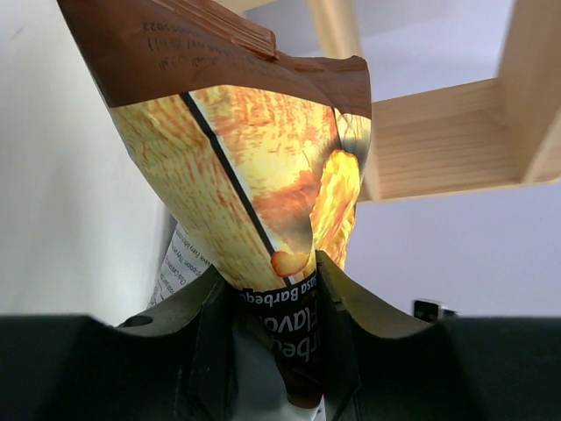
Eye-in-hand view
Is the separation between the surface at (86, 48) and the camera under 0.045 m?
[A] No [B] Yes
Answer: A
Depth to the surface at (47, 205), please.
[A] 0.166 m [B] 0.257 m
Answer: B
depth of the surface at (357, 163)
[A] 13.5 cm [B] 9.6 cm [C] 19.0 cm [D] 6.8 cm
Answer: A
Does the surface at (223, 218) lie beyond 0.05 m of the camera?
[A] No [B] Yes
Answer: B
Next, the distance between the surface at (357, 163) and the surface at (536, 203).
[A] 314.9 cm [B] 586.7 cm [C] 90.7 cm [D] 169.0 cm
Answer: C
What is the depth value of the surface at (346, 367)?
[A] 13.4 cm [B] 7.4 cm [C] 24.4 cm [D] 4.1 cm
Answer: B
